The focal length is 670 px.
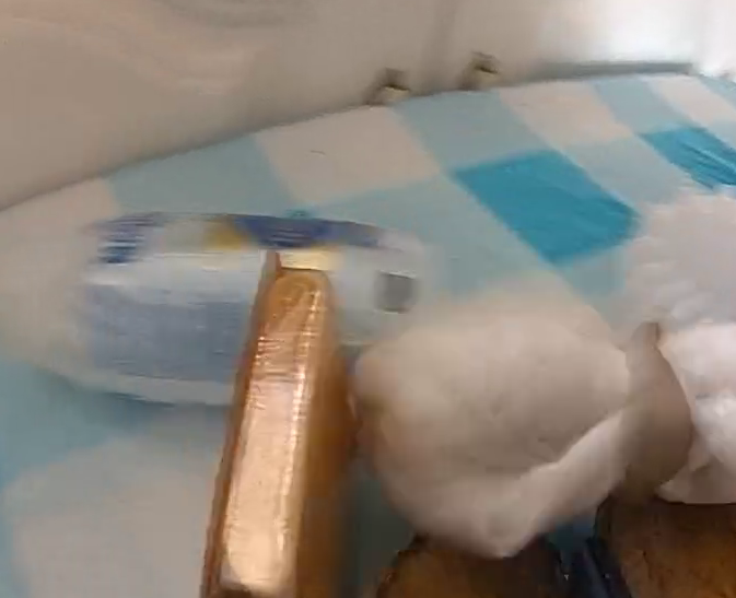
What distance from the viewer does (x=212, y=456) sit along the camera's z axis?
144mm

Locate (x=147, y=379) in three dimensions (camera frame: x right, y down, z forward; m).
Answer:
(-0.045, 0.015, 0.132)

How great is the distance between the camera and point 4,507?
128 millimetres

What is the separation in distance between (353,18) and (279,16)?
32 millimetres

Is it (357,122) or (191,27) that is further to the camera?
(357,122)

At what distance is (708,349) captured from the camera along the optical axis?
97mm

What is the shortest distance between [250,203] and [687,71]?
340mm

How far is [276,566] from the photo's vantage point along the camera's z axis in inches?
2.54

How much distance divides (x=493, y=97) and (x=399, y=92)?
4.3 cm

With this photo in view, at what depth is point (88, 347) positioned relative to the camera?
0.418ft

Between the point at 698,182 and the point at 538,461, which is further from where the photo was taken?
the point at 698,182

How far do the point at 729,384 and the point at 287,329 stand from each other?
0.069 metres

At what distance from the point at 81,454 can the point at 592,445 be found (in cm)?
11.1

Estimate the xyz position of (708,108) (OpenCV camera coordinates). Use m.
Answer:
(0.185, -0.112, 0.331)

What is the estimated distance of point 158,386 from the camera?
13.3 cm

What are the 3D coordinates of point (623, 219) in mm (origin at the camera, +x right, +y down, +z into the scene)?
(92, -31, 232)

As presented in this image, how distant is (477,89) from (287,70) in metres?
0.100

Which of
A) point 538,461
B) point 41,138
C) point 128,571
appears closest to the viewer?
point 538,461

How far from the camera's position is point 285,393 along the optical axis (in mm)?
81

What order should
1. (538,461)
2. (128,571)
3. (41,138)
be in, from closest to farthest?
(538,461) → (128,571) → (41,138)

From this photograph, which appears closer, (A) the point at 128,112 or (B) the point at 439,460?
(B) the point at 439,460

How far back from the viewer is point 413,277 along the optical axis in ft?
0.441

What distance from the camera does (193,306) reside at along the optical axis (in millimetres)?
126
